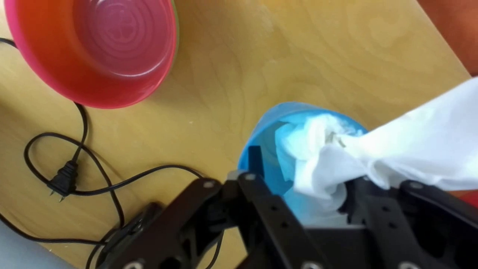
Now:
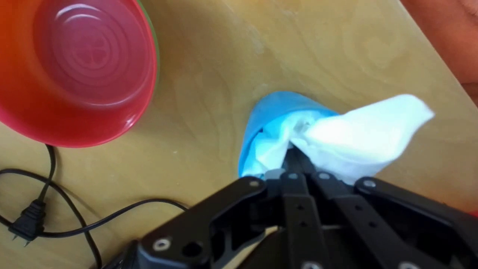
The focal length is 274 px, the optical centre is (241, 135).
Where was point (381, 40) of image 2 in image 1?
[384, 20]
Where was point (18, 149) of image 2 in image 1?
[56, 115]
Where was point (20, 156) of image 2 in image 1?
[58, 121]
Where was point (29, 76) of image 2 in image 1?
[68, 48]
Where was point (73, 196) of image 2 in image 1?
[101, 160]
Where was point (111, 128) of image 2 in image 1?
[136, 94]
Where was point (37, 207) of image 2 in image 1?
[71, 167]
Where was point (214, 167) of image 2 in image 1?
[225, 138]
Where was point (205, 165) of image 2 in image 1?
[218, 135]
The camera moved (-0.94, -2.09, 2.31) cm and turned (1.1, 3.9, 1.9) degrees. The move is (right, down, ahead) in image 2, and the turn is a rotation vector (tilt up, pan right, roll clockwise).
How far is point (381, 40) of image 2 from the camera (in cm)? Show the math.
Match in image 1: (384, 20)
Lens distortion: small
Corrected for the turn = (384, 20) rotated by (-1.1, -3.9, -1.9) degrees = (356, 25)
Parallax in x = 356 − 381 = -25 px
Pixels from centre = 356 − 241 = 115 px
Depth = (focal length × move right − pixels from centre × move ahead) / parallax = (274 × (-0.94) − 115 × 2.31) / (-25) = (-257.56 − 265.65) / (-25) = -523.21 / (-25) = 20.9 cm
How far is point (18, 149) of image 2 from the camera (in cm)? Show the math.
Match in image 1: (56, 115)
Lens distortion: small
Corrected for the turn = (56, 115) rotated by (-1.1, -3.9, -1.9) degrees = (27, 126)
Parallax in y = 126 − 149 = -23 px
Pixels from centre = 126 − 135 = -9 px
Depth = (focal length × move down − pixels from centre × move ahead) / parallax = (274 × (-2.09) − (-9) × 2.31) / (-23) = (-572.66 − (-20.79)) / (-23) = -551.87 / (-23) = 24.0 cm
